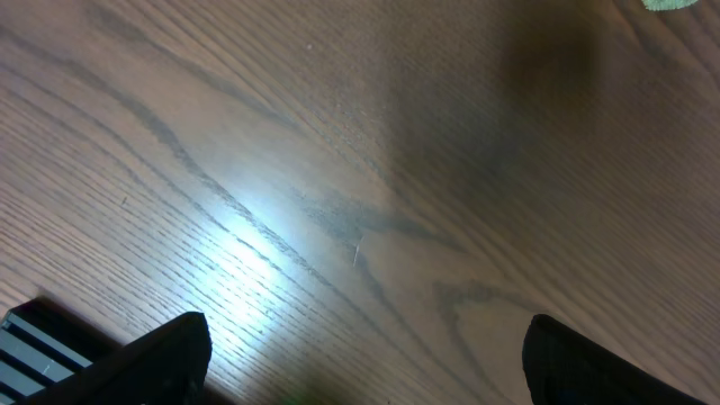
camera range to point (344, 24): 23.9 centimetres.
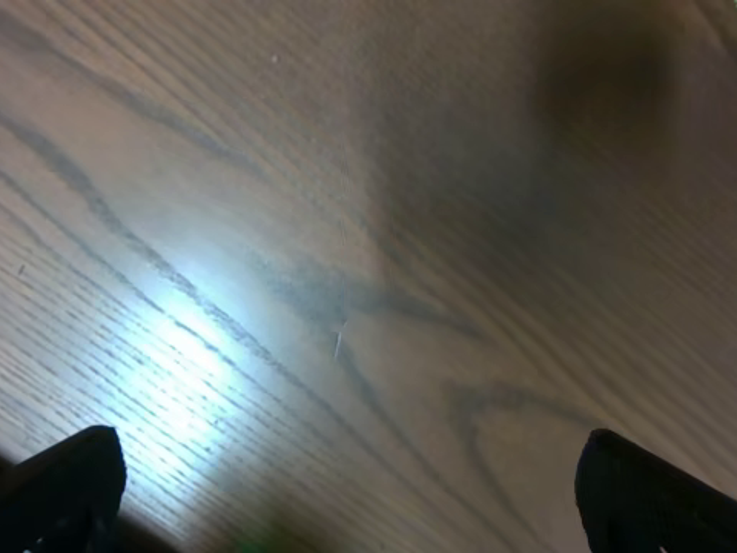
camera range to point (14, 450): 25.3 centimetres.
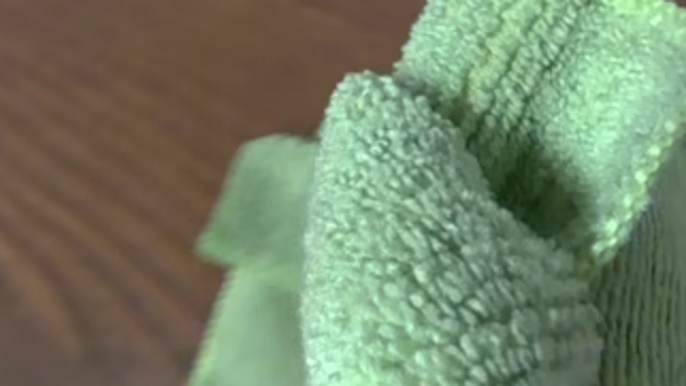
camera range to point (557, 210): 10.2 centimetres.
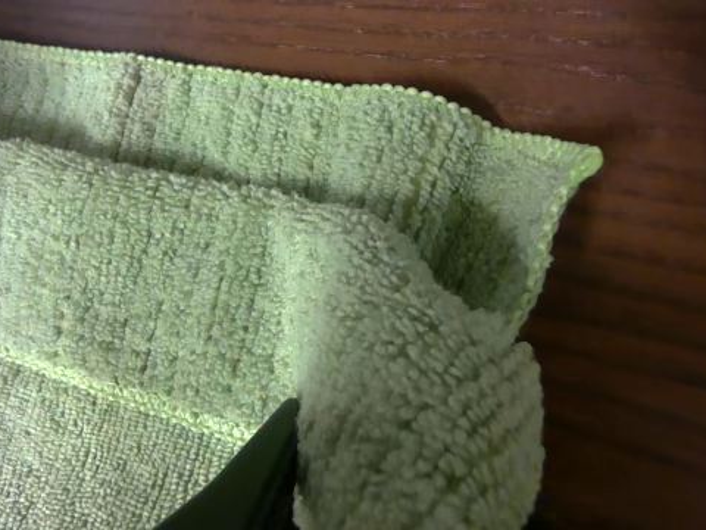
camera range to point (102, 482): 10.9 centimetres.
